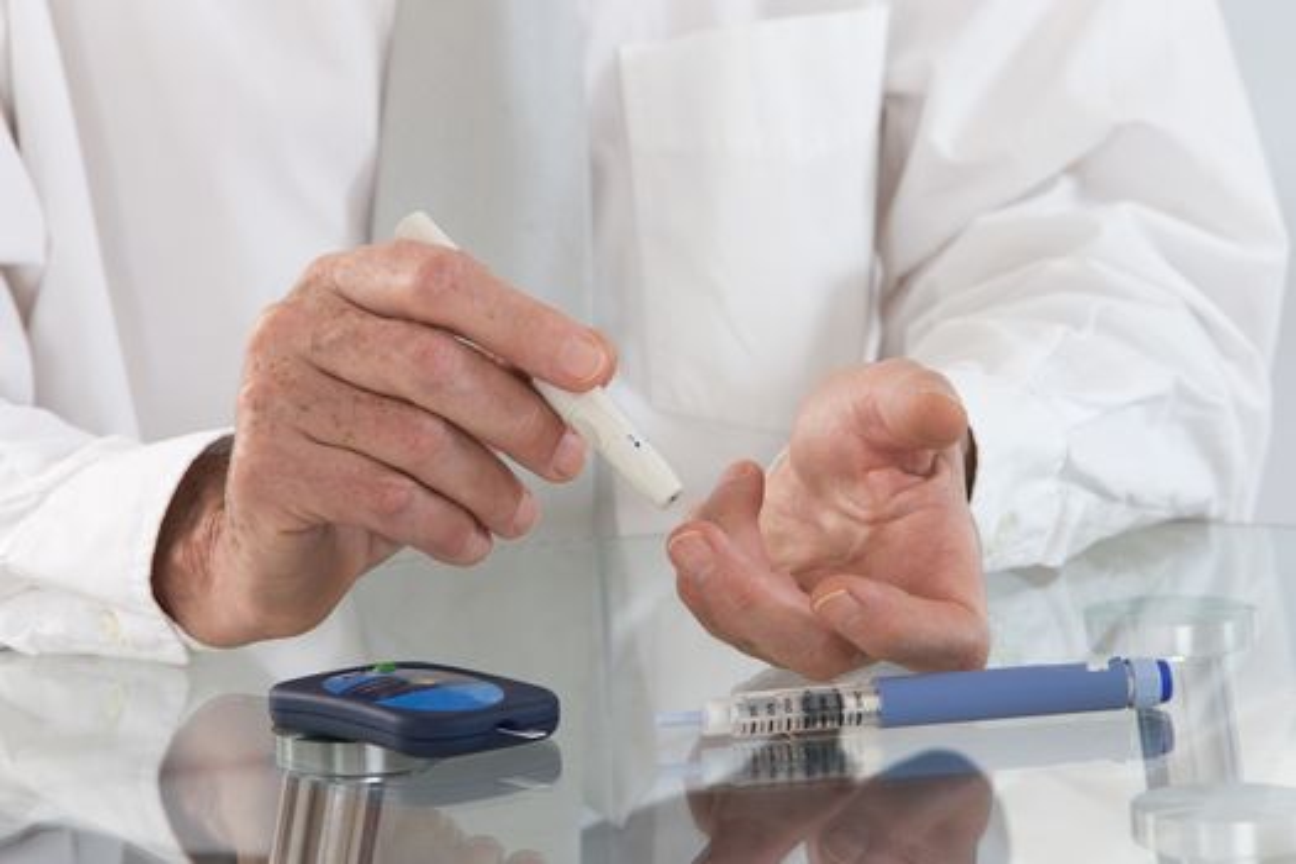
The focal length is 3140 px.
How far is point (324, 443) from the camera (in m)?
1.00
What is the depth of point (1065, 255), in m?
1.39
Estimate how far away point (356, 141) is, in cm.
139.4
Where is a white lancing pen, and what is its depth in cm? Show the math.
Location: (583, 406)
Opposite edges: (406, 218), (672, 502)
Size in pixels = √((672 − 406)² + (502 − 218)²) = 389 px
Real size ≈ 11.8 cm
Depth = focal length × real size ÷ size in pixels = 3140 × 11.8 ÷ 389 = 95.2 cm
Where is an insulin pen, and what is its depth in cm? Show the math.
Location: (936, 697)
Opposite edges: (675, 717), (1168, 677)
Size in pixels = √((1168 − 675)² + (717 − 677)²) = 495 px
Real size ≈ 14.0 cm
Depth = focal length × real size ÷ size in pixels = 3140 × 14.0 ÷ 495 = 88.8 cm
